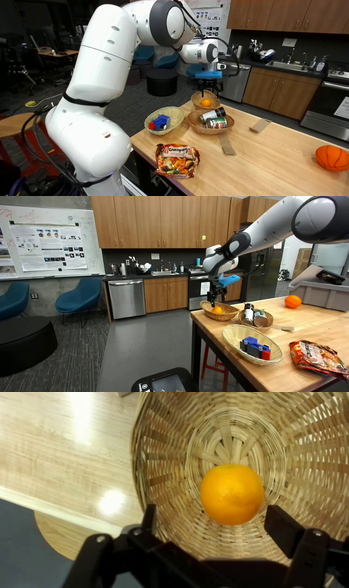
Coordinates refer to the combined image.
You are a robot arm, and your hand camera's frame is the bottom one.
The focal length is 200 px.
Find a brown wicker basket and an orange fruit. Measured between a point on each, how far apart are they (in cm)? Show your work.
Brown wicker basket: pixel (308, 484), depth ≈ 18.0 cm
Orange fruit: pixel (232, 495), depth ≈ 16.1 cm
Difference in the image plane ≈ 7.4 cm
Depth difference = 18.0 - 16.1 = 1.9 cm
Distance = √(difference in the image plane² + depth difference²) = √(7.4² + 1.9²) = 7.6 cm
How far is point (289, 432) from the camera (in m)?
0.179
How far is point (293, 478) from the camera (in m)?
0.189
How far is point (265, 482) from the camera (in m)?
0.203
